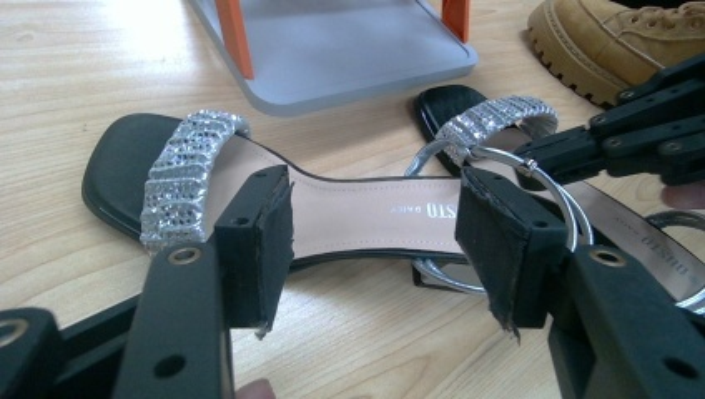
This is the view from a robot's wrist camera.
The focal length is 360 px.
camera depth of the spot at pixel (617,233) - 22.9 centimeters
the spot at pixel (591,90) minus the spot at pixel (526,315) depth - 30.8 centimeters
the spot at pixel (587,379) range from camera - 6.4 centimeters
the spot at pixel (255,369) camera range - 17.1 centimeters
